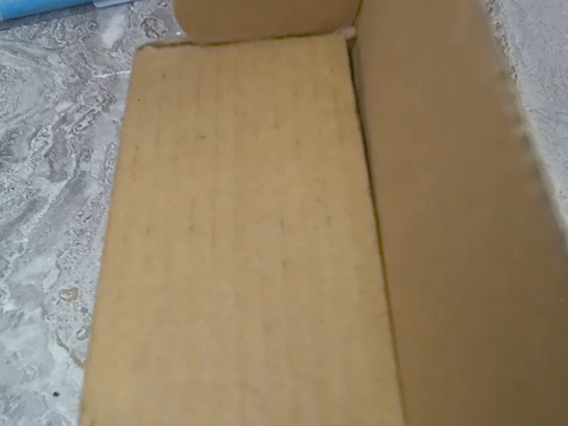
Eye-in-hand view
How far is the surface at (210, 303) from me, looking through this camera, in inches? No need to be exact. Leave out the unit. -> 3
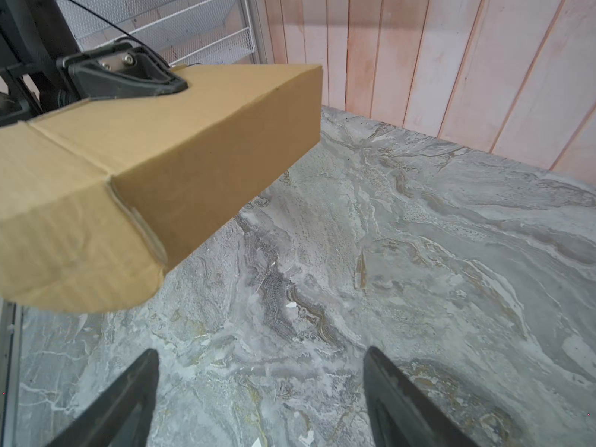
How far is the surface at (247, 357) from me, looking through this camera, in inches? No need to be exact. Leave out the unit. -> 11
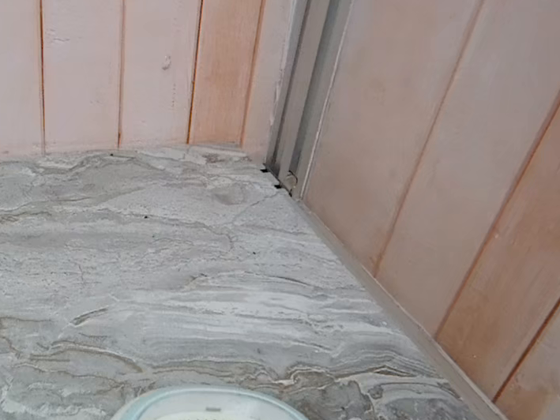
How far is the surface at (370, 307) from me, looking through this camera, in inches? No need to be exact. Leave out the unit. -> 14
